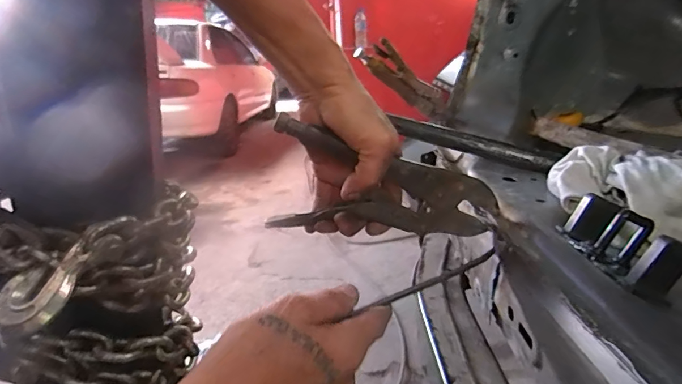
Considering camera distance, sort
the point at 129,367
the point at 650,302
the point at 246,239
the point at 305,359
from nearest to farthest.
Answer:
1. the point at 305,359
2. the point at 650,302
3. the point at 129,367
4. the point at 246,239

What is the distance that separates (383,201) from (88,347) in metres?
0.321

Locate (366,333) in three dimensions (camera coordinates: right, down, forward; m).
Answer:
(0.017, 0.093, 0.277)

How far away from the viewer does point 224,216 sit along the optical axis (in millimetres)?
2748

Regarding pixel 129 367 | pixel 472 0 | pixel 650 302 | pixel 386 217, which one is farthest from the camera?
pixel 472 0

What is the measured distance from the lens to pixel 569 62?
1.008m

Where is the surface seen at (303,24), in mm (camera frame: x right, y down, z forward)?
(-29, -127, 321)

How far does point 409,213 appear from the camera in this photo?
386 millimetres

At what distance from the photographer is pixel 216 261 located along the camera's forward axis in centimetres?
218.0

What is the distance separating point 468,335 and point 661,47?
0.875m

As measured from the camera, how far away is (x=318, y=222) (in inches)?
15.00

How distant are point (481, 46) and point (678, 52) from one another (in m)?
0.446

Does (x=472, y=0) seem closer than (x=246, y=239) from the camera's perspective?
Yes

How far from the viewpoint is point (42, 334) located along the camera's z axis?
40.7cm

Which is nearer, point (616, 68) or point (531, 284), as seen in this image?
point (531, 284)

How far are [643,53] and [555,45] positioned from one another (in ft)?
0.584

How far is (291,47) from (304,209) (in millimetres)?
2315

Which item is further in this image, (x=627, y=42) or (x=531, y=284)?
(x=627, y=42)

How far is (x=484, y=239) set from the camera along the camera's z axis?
401 millimetres

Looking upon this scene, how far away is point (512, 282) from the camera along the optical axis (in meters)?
0.334

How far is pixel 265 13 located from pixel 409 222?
0.213 metres

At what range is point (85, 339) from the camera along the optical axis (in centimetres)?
41.4

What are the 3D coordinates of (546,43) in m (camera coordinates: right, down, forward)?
(0.493, -0.357, 1.013)
